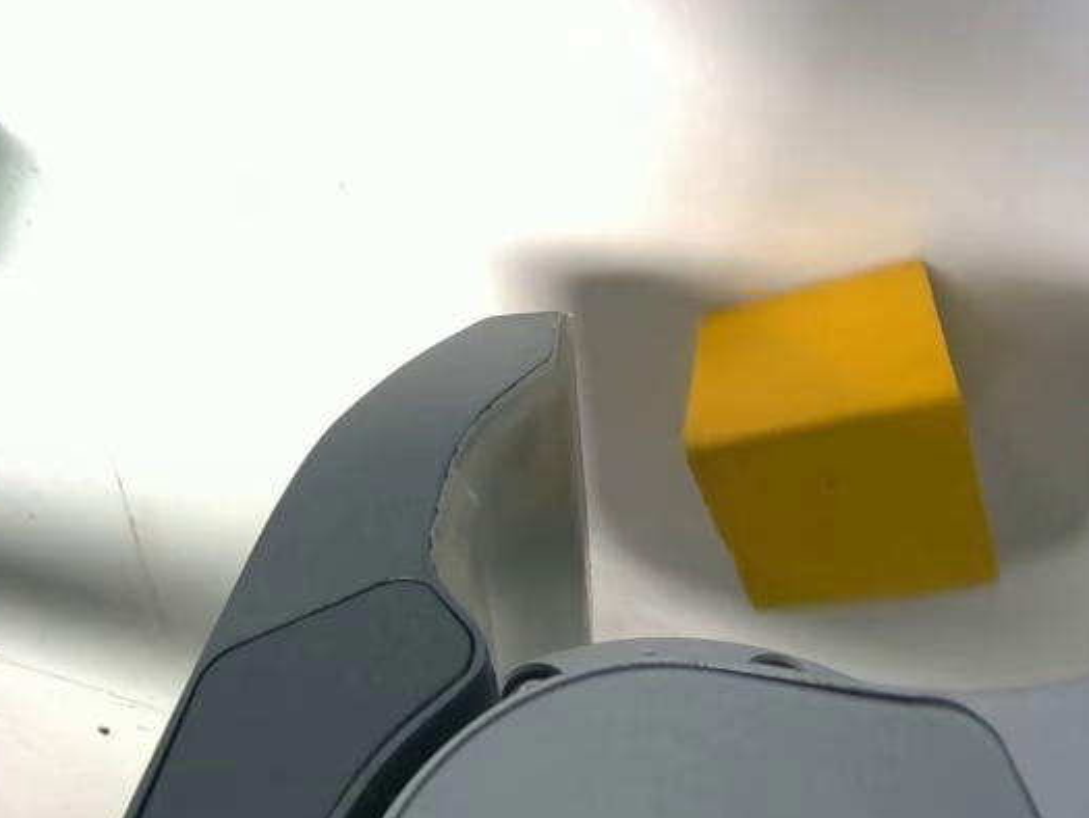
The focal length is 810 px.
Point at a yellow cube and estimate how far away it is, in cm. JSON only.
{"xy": [888, 524], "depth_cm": 11.9}
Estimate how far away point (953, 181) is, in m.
0.13
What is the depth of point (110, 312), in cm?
19.2
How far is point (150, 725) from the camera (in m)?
0.33
